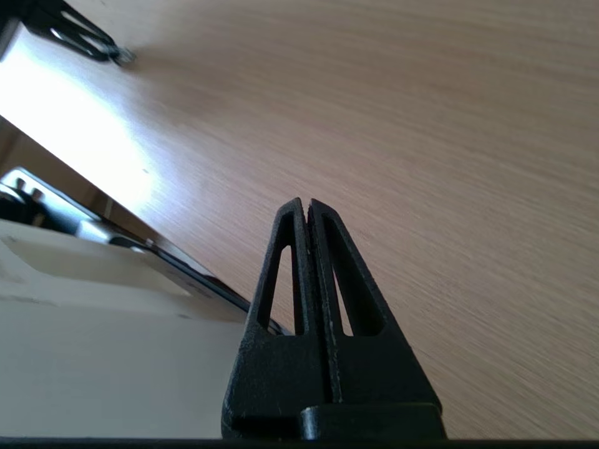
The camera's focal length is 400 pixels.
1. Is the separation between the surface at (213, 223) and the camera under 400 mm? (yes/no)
yes
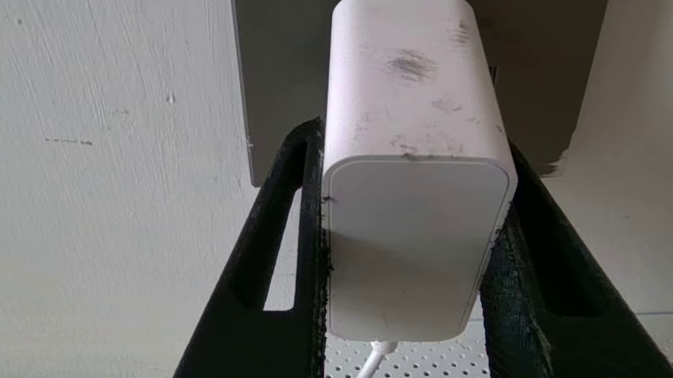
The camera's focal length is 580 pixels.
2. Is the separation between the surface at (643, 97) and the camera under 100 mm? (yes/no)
no
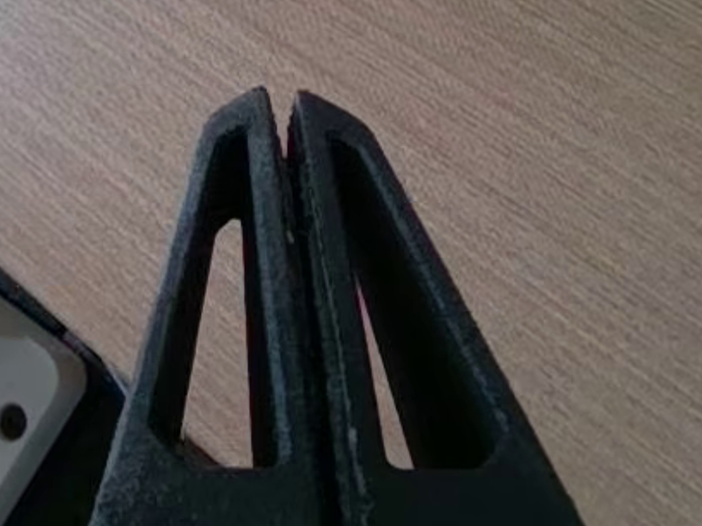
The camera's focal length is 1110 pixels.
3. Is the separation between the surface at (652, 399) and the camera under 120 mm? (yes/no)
no
